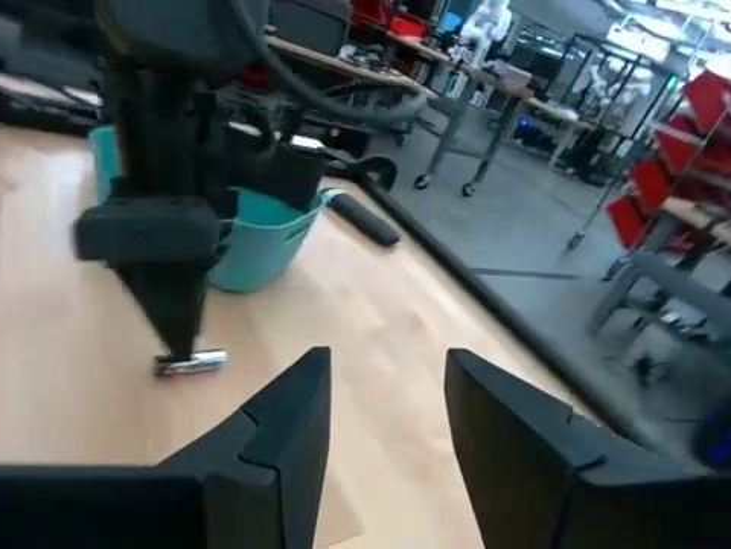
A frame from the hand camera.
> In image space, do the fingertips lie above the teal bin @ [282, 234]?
No.
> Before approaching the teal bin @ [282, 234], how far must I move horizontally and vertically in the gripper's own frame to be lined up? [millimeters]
In gripper coordinates, pointing the fingers straight at the teal bin @ [282, 234] calls for a shift of 65 millimeters to the left and 58 millimeters down.
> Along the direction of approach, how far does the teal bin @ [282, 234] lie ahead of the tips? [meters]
Approximately 0.314 meters.
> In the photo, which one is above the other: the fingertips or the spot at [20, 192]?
The spot at [20, 192] appears above the fingertips in the photo.
